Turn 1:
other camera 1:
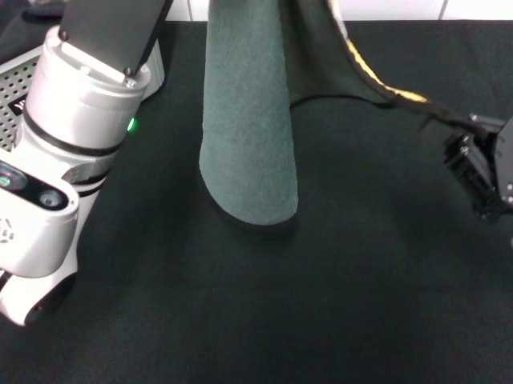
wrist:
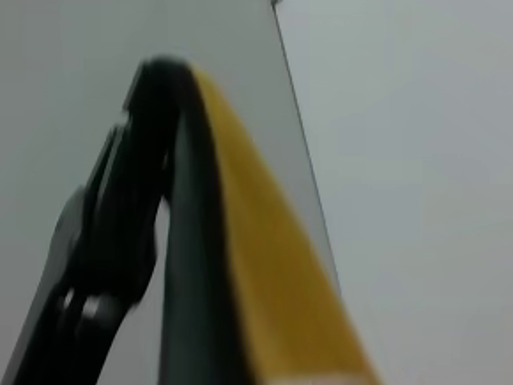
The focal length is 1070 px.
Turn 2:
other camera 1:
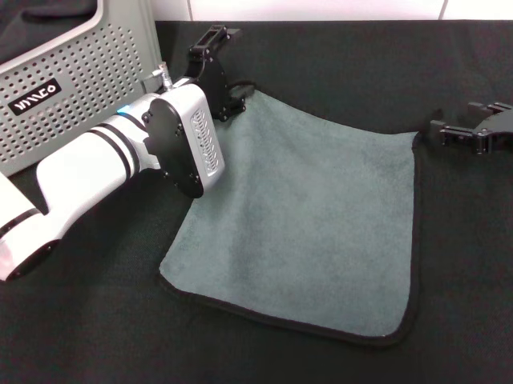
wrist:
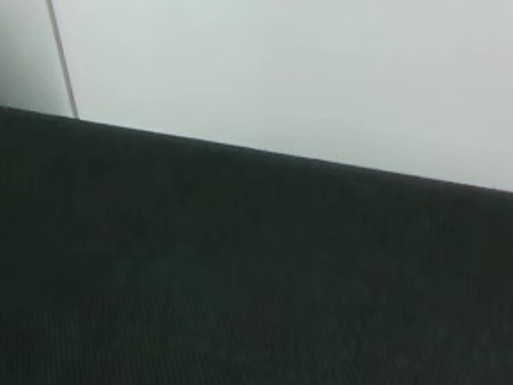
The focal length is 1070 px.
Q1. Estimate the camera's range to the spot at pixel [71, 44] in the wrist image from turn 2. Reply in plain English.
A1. Looking through the camera, the spot at pixel [71, 44] in the wrist image from turn 2 is about 20.4 inches away.

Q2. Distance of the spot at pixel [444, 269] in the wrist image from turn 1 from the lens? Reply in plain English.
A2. Looking through the camera, the spot at pixel [444, 269] in the wrist image from turn 1 is about 36.1 inches away.

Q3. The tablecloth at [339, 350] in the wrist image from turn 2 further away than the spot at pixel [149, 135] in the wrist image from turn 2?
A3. no

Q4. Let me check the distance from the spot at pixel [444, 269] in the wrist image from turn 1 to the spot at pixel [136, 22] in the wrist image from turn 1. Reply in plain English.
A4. Taking depth into account, the spot at pixel [444, 269] in the wrist image from turn 1 and the spot at pixel [136, 22] in the wrist image from turn 1 are 14.3 inches apart.

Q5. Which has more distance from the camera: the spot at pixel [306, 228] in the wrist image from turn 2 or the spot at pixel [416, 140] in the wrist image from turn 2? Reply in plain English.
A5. Looking at the spot at pixel [416, 140] in the wrist image from turn 2 and the spot at pixel [306, 228] in the wrist image from turn 2, the one further back is the spot at pixel [416, 140] in the wrist image from turn 2.

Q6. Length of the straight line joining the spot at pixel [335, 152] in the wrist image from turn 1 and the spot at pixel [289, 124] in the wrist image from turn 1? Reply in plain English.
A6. The Euclidean distance from the spot at pixel [335, 152] in the wrist image from turn 1 to the spot at pixel [289, 124] in the wrist image from turn 1 measures 2.3 inches.

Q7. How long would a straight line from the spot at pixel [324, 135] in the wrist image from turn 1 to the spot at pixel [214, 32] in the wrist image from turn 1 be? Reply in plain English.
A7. Straight-line distance, the spot at pixel [324, 135] in the wrist image from turn 1 to the spot at pixel [214, 32] in the wrist image from turn 1: 5.8 inches.

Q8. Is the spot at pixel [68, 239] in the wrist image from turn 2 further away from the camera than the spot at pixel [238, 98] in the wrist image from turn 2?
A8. no

